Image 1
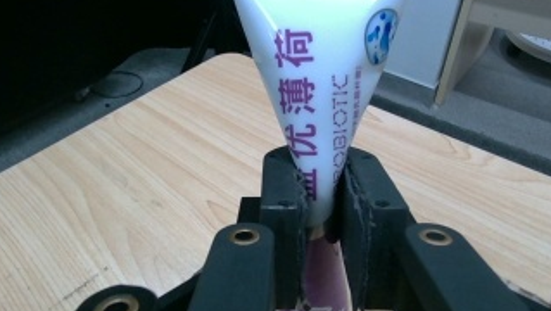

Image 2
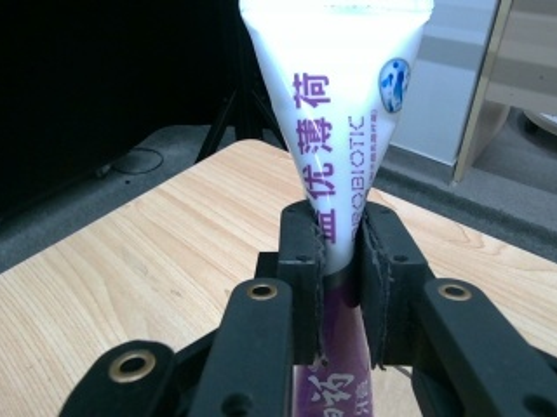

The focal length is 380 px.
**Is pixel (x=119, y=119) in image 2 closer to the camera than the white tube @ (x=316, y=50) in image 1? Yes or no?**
No.

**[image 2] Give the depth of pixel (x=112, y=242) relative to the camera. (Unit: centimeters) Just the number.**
34.6

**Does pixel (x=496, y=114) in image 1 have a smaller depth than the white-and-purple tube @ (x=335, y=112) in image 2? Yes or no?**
No.

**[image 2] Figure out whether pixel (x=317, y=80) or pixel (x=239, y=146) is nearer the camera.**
pixel (x=317, y=80)

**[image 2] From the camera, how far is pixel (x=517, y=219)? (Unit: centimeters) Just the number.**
118.1

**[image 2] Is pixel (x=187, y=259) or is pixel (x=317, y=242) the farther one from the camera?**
pixel (x=187, y=259)

